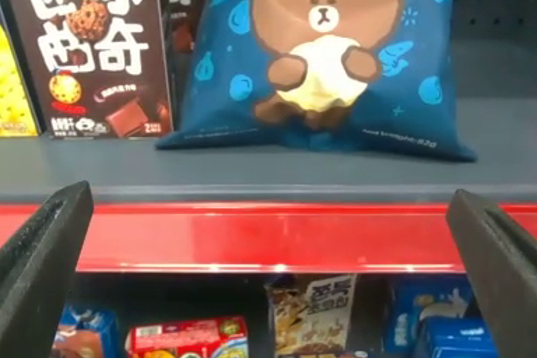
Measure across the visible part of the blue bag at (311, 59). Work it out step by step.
Physical size ≈ 15.5 cm
Opposite edges: (194, 54), (448, 65)
Apparent size = √((448 − 194)² + (65 − 54)²) = 254 px
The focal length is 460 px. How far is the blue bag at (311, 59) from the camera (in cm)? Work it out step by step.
Distance = focal length × physical size ÷ apparent size = 460 × 15.5 ÷ 254 = 28.1 cm
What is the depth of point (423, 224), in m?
0.27
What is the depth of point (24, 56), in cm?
30.7
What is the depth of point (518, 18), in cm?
47.9
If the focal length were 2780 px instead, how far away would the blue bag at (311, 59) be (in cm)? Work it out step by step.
Distance = focal length × physical size ÷ apparent size = 2780 × 15.5 ÷ 254 = 169.6 cm
